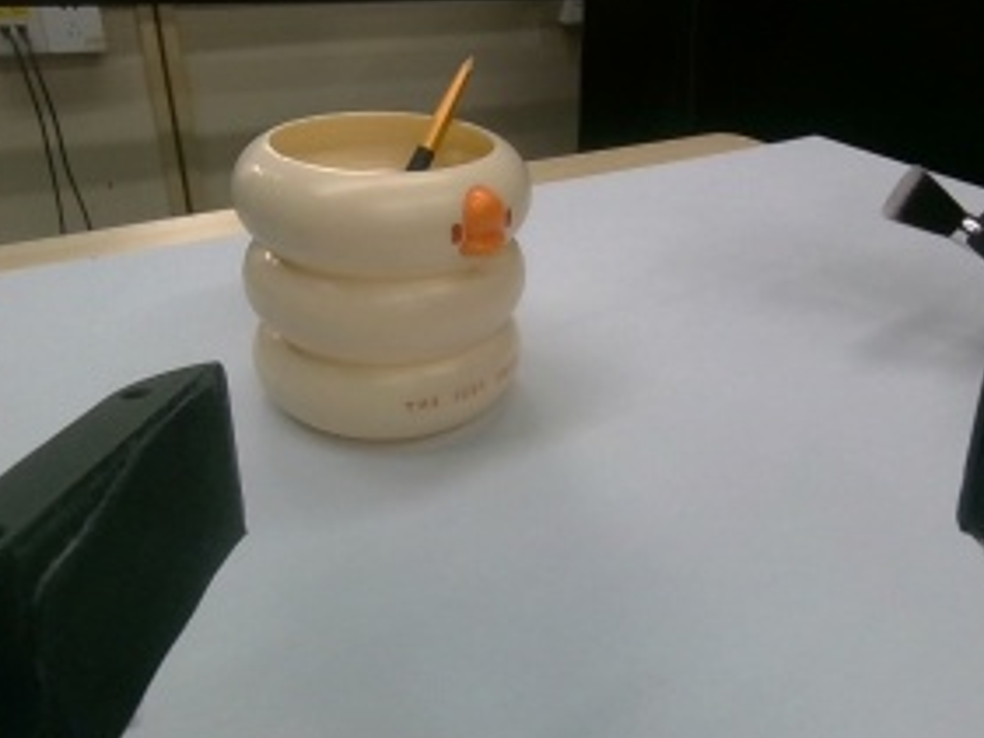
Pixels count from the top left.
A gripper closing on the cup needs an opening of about four inches.
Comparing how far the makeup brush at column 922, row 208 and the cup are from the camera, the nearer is the cup.
